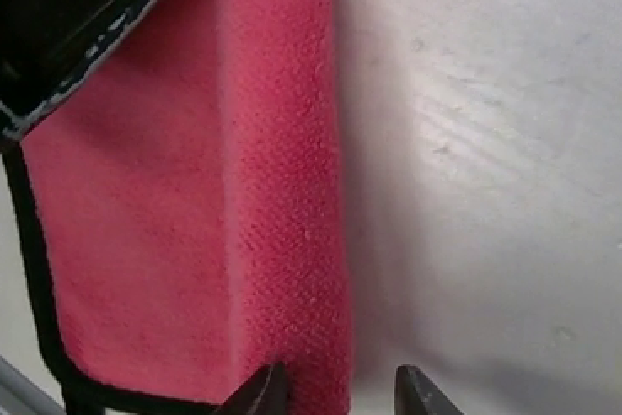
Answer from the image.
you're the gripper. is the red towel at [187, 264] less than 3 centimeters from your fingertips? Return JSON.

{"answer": false}

